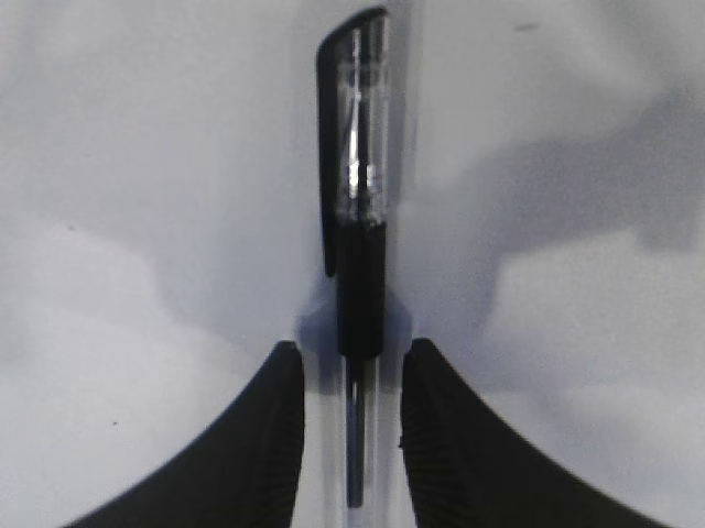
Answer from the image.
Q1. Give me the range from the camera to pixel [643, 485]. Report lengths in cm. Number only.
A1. 13.3

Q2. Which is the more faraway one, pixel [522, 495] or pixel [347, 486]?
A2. pixel [347, 486]

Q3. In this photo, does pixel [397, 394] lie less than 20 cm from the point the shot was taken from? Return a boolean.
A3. true

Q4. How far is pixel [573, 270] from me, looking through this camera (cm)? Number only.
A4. 11.2

